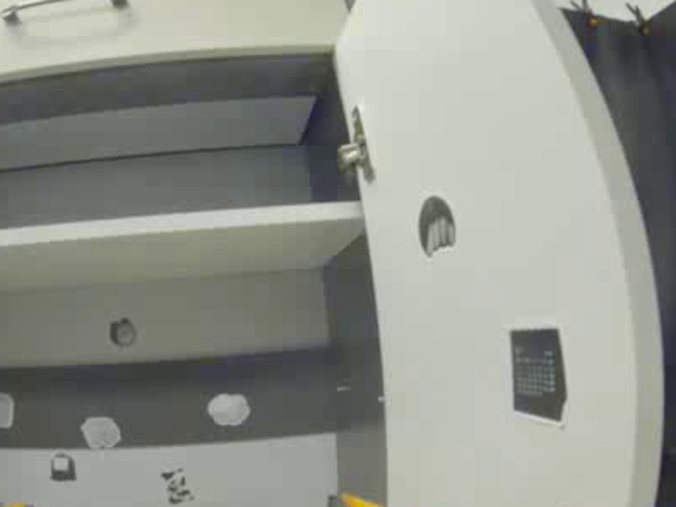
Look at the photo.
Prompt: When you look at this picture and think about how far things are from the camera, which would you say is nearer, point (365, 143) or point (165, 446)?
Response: point (365, 143)

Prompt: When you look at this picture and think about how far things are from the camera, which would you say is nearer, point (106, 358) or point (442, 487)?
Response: point (442, 487)

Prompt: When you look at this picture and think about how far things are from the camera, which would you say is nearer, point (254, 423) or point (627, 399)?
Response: point (627, 399)

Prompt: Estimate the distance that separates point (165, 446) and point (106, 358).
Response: 13.5 cm

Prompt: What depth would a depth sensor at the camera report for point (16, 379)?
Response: 55.0 cm

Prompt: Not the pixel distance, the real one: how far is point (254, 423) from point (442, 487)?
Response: 36.3 cm

